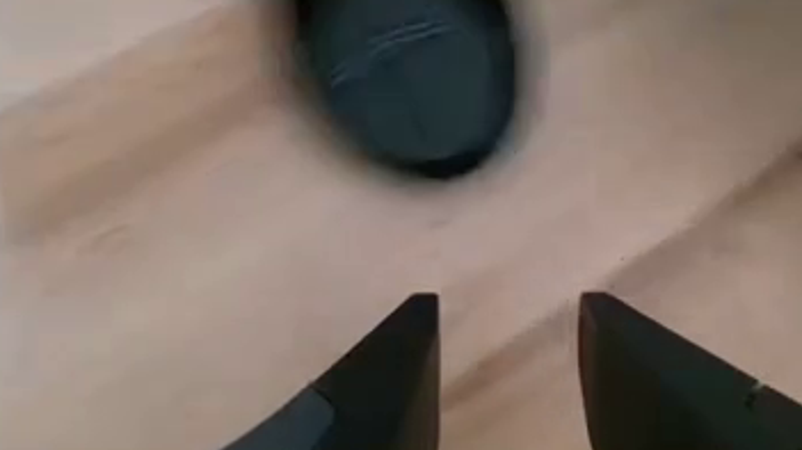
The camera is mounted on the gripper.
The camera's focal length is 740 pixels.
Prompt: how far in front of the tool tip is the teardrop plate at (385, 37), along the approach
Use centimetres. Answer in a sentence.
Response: Projected onto the approach axis, the distance from the fingertips to the teardrop plate at (385, 37) comes to 6.4 cm.

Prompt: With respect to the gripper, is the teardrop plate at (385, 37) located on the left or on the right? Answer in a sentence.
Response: To bring the tool in line with the teardrop plate at (385, 37), nudge it left.

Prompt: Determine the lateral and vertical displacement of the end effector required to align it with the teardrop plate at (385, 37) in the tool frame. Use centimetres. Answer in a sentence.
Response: The in-plane displacement from the gripper axis to the teardrop plate at (385, 37) amounts to 2.4 cm left and 3.5 cm up.

